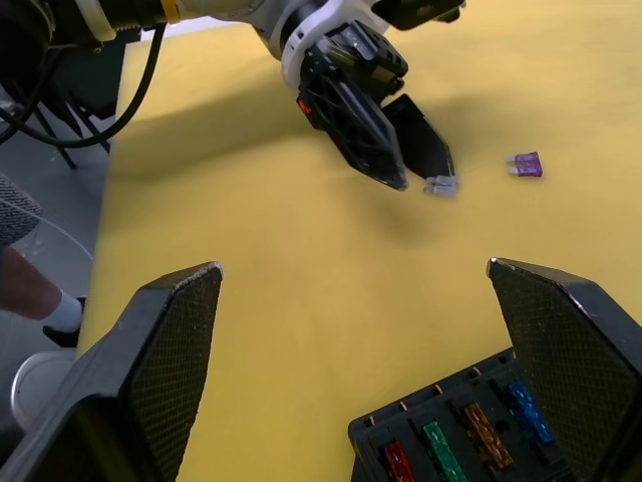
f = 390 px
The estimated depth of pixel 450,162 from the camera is 24 cm.
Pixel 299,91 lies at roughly 24 cm from the camera.
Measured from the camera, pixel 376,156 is 20 cm away.
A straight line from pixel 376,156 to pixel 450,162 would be 7 cm long.
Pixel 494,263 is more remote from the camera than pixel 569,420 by 3 cm.
